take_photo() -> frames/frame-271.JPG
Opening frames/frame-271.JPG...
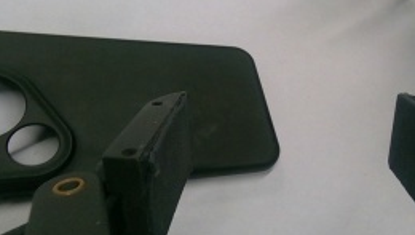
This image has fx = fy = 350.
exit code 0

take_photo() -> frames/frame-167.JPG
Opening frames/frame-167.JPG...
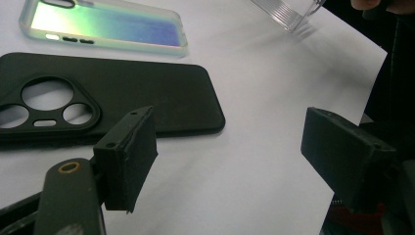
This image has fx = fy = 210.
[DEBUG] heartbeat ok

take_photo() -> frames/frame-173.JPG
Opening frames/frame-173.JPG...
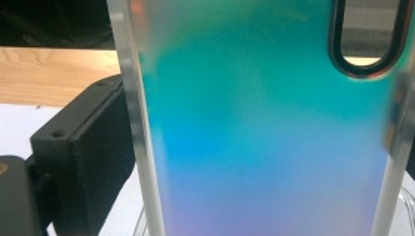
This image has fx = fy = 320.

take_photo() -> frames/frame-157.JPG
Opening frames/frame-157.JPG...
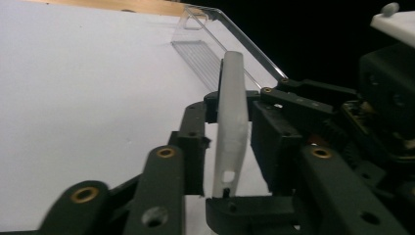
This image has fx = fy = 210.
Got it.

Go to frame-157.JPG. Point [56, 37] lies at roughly 10.8 in from the camera.
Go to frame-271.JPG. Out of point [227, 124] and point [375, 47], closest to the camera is point [227, 124].
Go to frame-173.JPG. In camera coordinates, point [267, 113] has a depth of 3.4 in.
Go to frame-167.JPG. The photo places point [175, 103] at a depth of 7.1 in.
